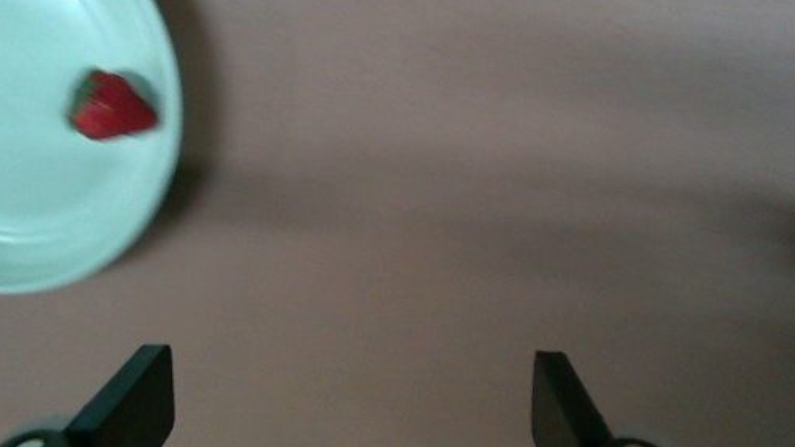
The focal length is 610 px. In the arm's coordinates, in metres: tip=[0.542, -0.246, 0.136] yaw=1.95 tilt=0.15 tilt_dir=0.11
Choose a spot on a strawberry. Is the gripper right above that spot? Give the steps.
Strawberry: pixel (108, 108)
Where the gripper would land: (382, 214)
Error right in the picture ≈ -0.114 m
Error up in the picture ≈ 0.059 m
Picture right, in the arm's axes = (cos(yaw), sin(yaw)) = (cos(1.95), sin(1.95)) = (-0.370, 0.929)
Picture up, in the arm's axes = (-sin(yaw), cos(yaw)) = (-0.929, -0.370)
Move = error right × picture right + error up × picture up = -0.114 × (-0.370, 0.929) + 0.059 × (-0.929, -0.370) = (-0.013, -0.128) m
Target = tip + move = (0.542, -0.246) + (-0.013, -0.128) = (0.529, -0.374) m
Distance to move = √((-0.013)² + (-0.128)²) = 0.129 m
Lined up (within 0.02 m)? 0.129 ≥ 0.02, so no
